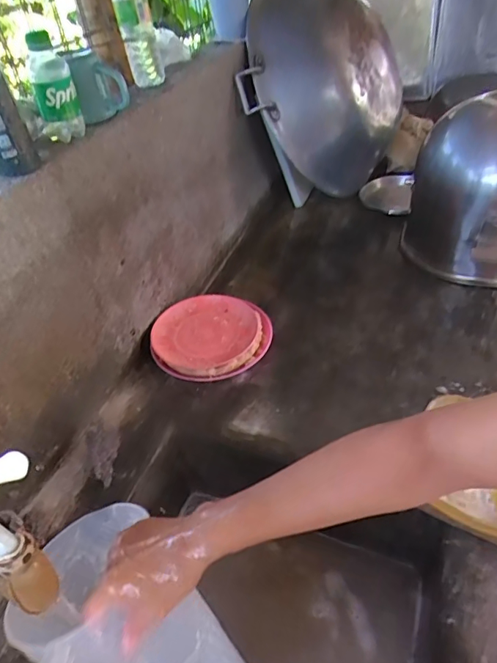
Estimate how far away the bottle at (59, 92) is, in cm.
64.0
